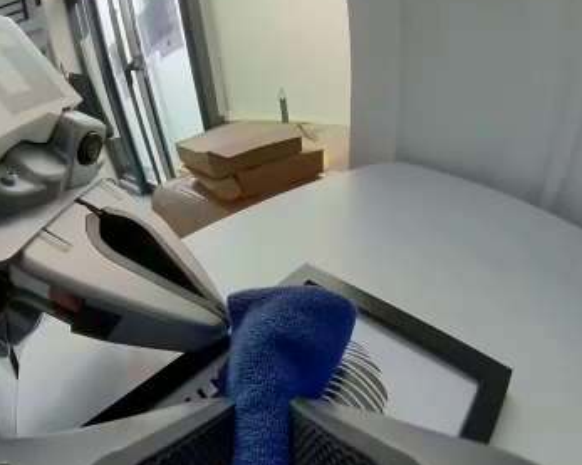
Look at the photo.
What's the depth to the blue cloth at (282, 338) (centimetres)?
10.4 centimetres
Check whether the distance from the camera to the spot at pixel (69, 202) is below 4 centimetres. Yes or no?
No
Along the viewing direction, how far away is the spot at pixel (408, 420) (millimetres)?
96 millimetres
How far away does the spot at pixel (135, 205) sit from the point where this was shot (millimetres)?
135 millimetres
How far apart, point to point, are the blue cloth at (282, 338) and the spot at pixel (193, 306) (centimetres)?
4.8 centimetres
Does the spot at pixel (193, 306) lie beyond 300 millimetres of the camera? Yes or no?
No
